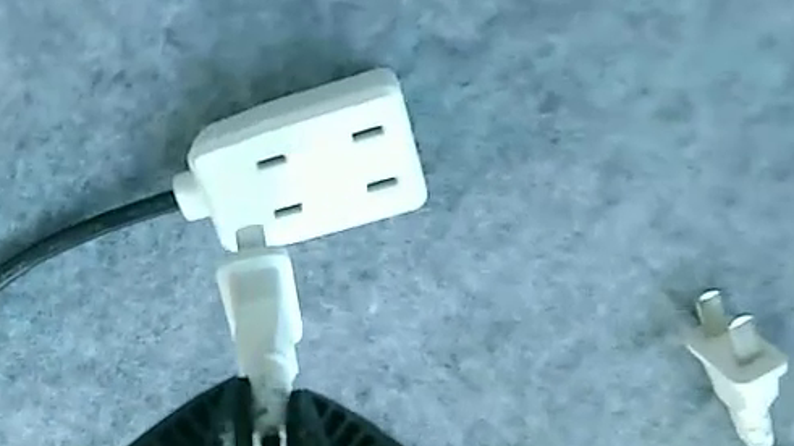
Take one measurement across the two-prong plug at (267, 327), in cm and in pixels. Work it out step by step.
Real size ≈ 1.3 cm
Opposite edges: (234, 336), (301, 319)
Size in the image = √((301 - 234)² + (336 - 319)²) = 69 px
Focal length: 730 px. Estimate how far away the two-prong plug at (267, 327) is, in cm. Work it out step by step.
Distance from the camera = focal length × real size / size in the image = 730 × 1.3 / 69 = 13.8 cm
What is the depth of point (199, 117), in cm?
17.0
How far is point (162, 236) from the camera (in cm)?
18.2
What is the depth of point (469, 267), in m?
0.192
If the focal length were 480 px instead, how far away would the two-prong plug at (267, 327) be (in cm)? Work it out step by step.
Distance from the camera = focal length × real size / size in the image = 480 × 1.3 / 69 = 9.0 cm
